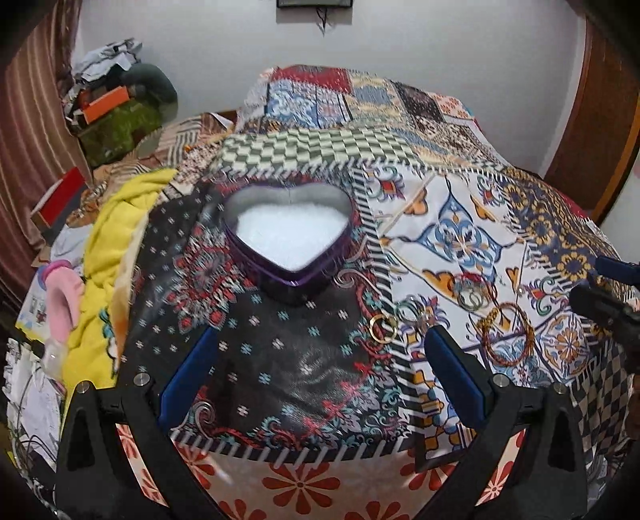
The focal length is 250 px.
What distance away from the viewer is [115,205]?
29.1 cm

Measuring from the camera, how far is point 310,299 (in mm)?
165

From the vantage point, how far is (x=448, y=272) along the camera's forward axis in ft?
0.615

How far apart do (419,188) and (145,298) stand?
0.295 metres

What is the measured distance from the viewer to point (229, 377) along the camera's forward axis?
0.425 ft

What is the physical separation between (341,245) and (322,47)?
1.466 m

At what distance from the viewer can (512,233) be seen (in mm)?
229

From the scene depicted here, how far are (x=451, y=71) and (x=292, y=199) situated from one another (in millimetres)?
1649

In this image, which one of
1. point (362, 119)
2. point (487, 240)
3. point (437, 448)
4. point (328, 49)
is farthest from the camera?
point (328, 49)

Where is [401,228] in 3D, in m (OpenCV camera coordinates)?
(0.073, -0.027, 0.215)

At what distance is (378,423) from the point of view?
0.108m

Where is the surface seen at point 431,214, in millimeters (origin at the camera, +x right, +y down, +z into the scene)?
(111, -43, 227)

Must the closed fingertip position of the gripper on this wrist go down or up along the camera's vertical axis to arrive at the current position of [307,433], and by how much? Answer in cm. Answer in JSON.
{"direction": "down", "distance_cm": 5.8}

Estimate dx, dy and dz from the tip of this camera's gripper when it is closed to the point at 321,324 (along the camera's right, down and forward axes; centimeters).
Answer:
(0.1, 0.7, 2.0)

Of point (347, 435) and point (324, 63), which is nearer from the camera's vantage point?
point (347, 435)

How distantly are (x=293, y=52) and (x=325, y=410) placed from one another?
5.162ft

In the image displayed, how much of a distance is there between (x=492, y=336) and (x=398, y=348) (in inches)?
3.18

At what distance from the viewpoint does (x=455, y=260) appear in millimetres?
198

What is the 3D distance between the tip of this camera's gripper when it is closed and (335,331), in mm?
23

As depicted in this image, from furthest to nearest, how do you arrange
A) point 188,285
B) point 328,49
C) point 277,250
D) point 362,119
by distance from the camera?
point 328,49 > point 362,119 > point 188,285 > point 277,250

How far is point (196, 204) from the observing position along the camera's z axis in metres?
0.229

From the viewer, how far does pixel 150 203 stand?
317 millimetres

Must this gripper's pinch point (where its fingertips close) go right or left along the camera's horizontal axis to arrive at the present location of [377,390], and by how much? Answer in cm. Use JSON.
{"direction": "right", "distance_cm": 3.2}

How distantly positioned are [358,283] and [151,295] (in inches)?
7.29

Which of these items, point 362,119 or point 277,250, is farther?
point 362,119

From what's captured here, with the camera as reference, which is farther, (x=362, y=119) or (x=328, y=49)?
(x=328, y=49)

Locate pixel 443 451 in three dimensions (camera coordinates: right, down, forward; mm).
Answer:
(70, 110, 94)
